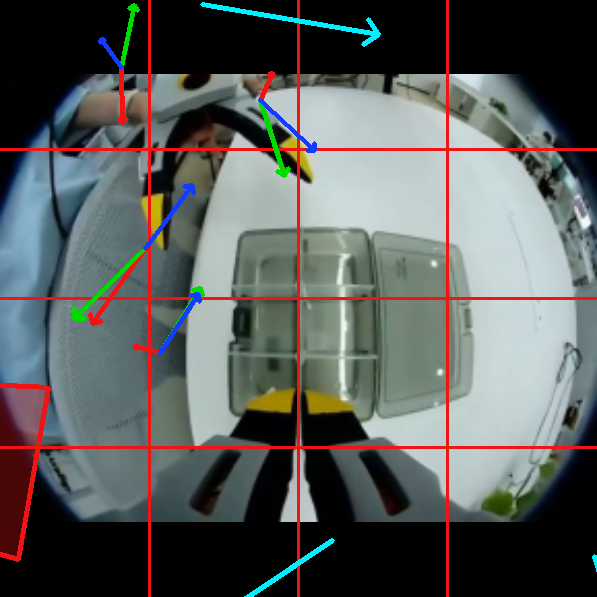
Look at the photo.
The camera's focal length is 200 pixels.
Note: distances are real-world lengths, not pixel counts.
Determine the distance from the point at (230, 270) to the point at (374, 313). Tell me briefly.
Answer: Looks like 15.7 centimetres.
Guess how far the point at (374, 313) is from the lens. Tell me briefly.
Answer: Roughly 15.2 centimetres from the viewpoint.
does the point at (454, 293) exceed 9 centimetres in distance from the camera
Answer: yep
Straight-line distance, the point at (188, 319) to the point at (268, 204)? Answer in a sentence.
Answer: That's roughly 17.1 centimetres.
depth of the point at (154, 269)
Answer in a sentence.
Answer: The point at (154, 269) sits about 20.3 centimetres away.
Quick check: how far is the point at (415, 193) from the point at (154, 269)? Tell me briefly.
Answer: Straight line: 37.0 centimetres.
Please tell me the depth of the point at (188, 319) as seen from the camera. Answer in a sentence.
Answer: The camera is 20.5 centimetres from the point at (188, 319).
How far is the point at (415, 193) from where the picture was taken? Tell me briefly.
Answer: Around 21.4 centimetres.
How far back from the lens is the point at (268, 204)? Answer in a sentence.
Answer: I'd say 22.6 centimetres.
